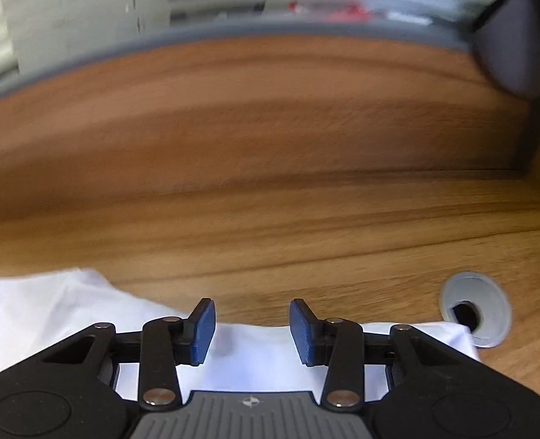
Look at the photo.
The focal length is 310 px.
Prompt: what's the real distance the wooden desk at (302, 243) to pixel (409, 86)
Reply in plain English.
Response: Around 16.2cm, point to point.

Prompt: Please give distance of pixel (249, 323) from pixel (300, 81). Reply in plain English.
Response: My estimate is 18.0cm.

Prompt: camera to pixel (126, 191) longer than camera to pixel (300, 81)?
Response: Yes

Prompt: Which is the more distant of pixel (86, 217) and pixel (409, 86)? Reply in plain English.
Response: Pixel (86, 217), I'd say.

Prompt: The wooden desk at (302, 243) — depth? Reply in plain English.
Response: 24.3cm, roughly.

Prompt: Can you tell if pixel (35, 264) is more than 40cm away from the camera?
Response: No

